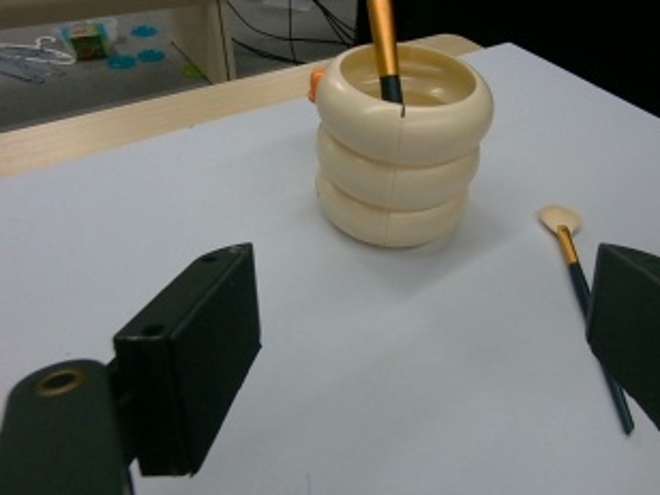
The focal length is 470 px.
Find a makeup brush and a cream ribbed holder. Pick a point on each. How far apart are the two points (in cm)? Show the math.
Makeup brush: pixel (386, 50), depth: about 27.1 cm
Cream ribbed holder: pixel (397, 151), depth: about 24.5 cm
Offset in the image plane: about 6.4 cm
Depth offset = 27.1 - 24.5 = 2.6 cm
Distance = sqrt(offset in the image plane^2 + depth offset^2) = sqrt(6.4^2 + 2.6^2) = 6.9 cm
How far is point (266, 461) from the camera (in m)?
0.203
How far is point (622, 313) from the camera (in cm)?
9.1
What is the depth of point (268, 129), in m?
0.391
